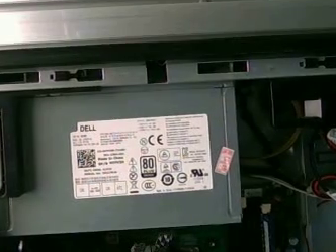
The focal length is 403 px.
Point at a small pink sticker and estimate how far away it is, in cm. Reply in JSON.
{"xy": [224, 156], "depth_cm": 22.4}
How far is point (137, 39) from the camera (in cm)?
38.1
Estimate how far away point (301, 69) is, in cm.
21.6
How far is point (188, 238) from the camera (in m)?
0.36
